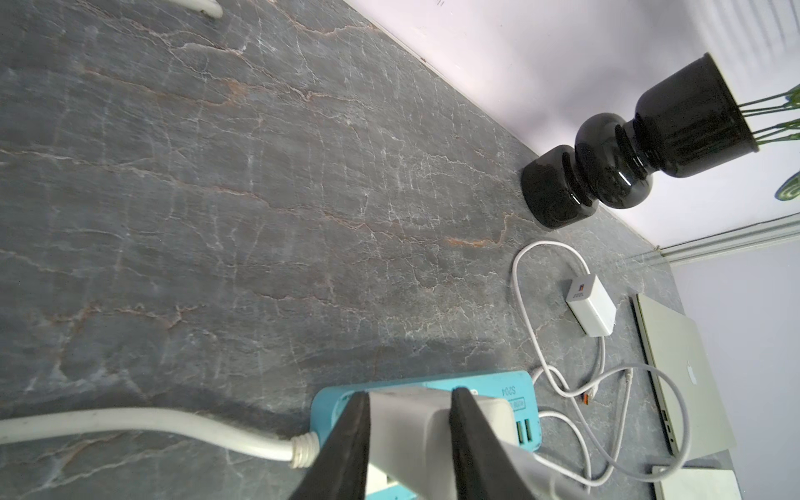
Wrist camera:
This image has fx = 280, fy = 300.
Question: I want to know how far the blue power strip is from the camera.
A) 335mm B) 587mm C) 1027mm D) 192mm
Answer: D

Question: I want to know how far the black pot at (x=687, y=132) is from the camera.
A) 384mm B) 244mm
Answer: B

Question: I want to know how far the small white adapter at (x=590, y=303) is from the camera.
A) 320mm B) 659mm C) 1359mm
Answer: A

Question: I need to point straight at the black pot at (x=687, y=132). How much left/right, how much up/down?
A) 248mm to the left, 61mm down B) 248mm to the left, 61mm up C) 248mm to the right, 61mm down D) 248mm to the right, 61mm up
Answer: D

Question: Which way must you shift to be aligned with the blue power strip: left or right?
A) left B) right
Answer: B

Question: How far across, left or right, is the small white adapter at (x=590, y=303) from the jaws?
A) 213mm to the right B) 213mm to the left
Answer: A

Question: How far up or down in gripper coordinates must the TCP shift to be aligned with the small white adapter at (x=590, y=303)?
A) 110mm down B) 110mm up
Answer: A

